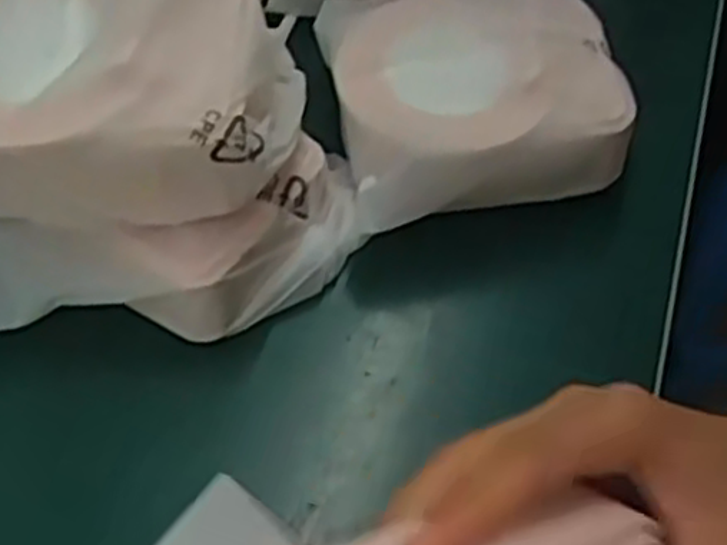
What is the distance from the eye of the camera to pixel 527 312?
47.1cm

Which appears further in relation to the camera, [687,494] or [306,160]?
[306,160]

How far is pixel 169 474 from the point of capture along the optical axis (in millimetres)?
383

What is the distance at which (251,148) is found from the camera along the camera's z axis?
0.367 metres

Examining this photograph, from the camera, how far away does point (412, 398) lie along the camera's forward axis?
0.412 meters

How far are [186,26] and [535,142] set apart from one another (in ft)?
0.518

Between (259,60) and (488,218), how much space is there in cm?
14.2

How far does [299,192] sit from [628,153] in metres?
0.165

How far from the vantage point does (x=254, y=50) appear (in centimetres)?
38.9

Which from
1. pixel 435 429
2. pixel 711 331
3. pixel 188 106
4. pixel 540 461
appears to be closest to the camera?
pixel 540 461

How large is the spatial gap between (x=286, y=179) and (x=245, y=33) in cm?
6.1

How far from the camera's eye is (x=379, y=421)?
0.401 meters

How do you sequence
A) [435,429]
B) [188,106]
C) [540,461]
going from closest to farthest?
[540,461] < [188,106] < [435,429]

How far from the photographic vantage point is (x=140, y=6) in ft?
1.274

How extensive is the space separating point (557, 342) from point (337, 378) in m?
0.121

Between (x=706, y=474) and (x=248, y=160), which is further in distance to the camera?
(x=248, y=160)

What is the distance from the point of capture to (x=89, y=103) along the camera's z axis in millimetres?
362

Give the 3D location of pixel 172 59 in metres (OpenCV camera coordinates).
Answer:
(-0.072, -0.079, 0.372)

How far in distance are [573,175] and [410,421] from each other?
0.143 metres

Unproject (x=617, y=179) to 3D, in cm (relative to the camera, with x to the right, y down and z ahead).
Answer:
(12.2, -4.4, 46.9)

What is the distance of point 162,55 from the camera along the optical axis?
373mm

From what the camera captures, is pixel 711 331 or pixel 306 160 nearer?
pixel 306 160

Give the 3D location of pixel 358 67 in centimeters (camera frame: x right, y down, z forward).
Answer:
(-0.2, -9.2, 44.8)
